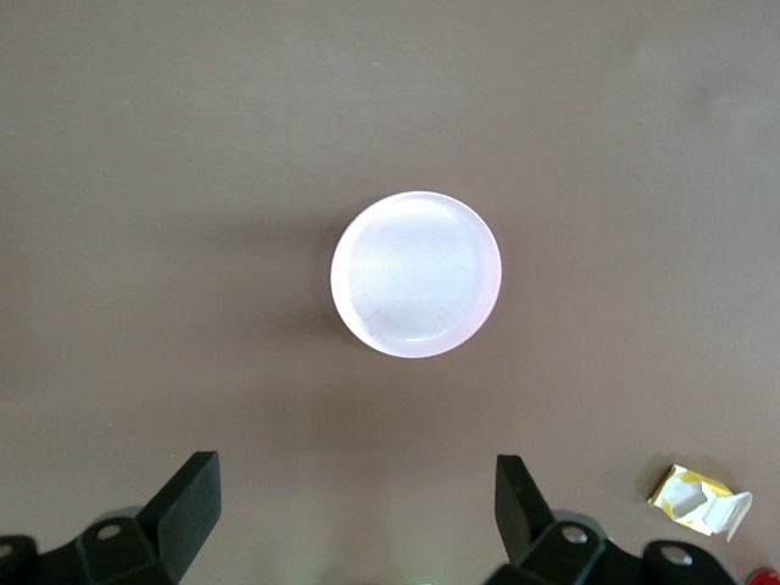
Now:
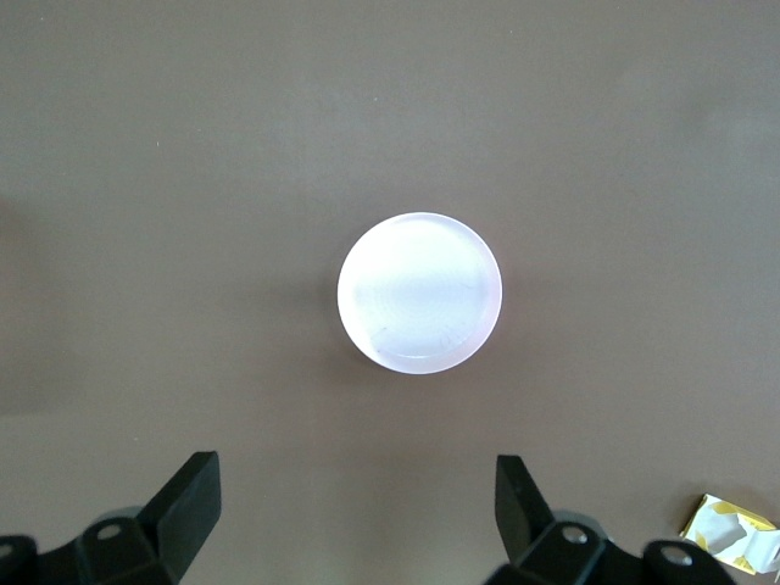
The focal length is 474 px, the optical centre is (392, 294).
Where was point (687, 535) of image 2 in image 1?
[655, 503]
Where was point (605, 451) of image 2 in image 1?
[587, 429]
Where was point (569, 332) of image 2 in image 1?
[562, 315]
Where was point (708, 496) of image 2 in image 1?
[676, 467]
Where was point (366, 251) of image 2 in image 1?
[361, 230]
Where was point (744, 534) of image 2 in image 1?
[705, 500]
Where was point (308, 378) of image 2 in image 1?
[297, 361]
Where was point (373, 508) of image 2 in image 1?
[361, 488]
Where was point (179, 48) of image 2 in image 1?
out of view
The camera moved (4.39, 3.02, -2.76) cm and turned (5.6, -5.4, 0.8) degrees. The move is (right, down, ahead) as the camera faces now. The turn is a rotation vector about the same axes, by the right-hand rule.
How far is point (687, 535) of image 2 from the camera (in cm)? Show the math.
In image 1: (655, 503)
Lens distortion: small
Without the rotation = (655, 503) rotated by (-5.6, 5.4, -0.8) degrees = (737, 572)
Shift in x = 737 − 687 = 50 px
Pixels from centre = 737 − 392 = 345 px
Depth = (focal length × move right − pixels from centre × move ahead) / shift = (474 × 4.39 − 345 × (-2.76)) / 50 = (2080.86 − (-952.2)) / 50 = 3033.06 / 50 = 60.7 cm
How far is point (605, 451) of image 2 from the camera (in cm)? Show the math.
In image 1: (587, 429)
Lens distortion: small
Without the rotation = (587, 429) rotated by (-5.6, 5.4, -0.8) degrees = (652, 485)
Shift in x = 652 − 605 = 47 px
Pixels from centre = 652 − 392 = 260 px
Depth = (focal length × move right − pixels from centre × move ahead) / shift = (474 × 4.39 − 260 × (-2.76)) / 47 = (2080.86 − (-717.6)) / 47 = 2798.46 / 47 = 59.5 cm
